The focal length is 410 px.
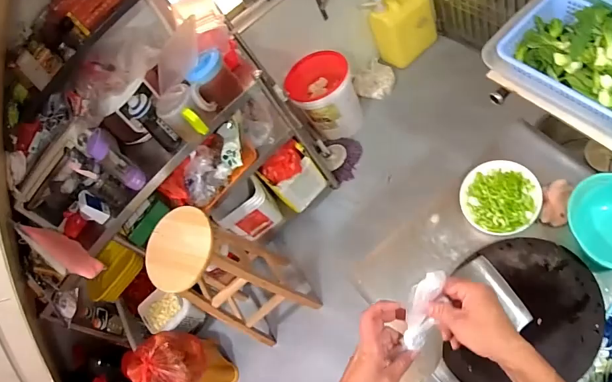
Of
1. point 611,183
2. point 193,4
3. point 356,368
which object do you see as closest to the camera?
point 356,368

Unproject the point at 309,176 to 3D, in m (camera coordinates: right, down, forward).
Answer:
(0.015, -0.060, 1.707)

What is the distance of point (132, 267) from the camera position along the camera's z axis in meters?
1.806

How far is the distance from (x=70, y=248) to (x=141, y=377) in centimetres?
60.4

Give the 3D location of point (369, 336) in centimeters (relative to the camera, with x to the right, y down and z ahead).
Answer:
(7.2, 18.0, 47.8)

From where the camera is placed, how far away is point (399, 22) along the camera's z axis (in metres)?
1.843

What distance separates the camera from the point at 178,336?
153.1 centimetres

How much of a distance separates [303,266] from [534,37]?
4.487ft

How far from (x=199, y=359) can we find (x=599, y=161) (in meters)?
1.892

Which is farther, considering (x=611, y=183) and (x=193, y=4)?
(x=193, y=4)

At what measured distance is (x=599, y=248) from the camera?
0.682 m

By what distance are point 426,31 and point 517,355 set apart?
194.9cm

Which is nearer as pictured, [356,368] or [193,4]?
[356,368]

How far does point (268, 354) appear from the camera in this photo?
5.339 ft

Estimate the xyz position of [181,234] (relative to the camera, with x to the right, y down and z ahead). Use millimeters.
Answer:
(-390, 133, 1220)

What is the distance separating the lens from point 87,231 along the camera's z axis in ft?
4.631

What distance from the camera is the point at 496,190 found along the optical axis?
0.820m

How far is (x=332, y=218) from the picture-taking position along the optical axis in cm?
183.2

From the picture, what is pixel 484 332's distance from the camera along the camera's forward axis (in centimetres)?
41.0

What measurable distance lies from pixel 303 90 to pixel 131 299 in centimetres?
132.5

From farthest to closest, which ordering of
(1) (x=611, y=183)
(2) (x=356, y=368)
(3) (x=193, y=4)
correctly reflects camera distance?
(3) (x=193, y=4) → (1) (x=611, y=183) → (2) (x=356, y=368)

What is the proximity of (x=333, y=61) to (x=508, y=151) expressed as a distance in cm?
105.2
